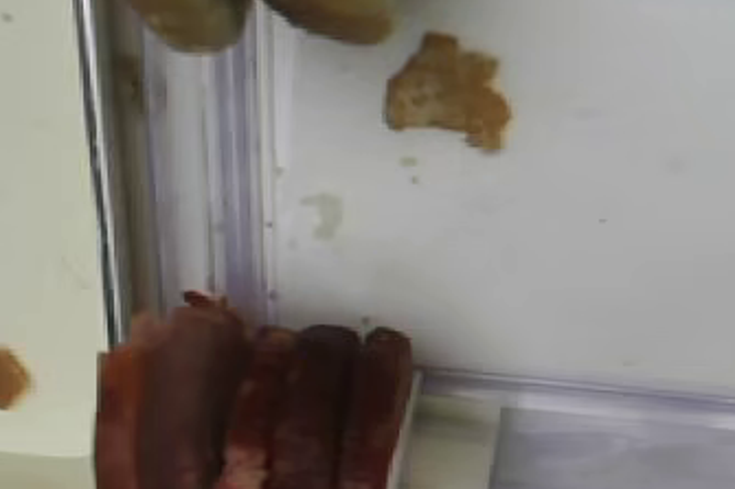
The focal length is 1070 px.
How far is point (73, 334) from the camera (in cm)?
25.1
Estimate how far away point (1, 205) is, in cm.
24.2
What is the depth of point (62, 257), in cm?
24.4
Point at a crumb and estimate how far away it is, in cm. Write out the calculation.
Position in the image: (439, 88)
Edge pixels: (396, 76), (505, 101)
Size in pixels = √((505 − 396)² + (101 − 76)²) = 112 px
True size ≈ 2.3 cm
Depth = focal length × true size / size in pixels = 1070 × 2.3 / 112 = 22.0 cm
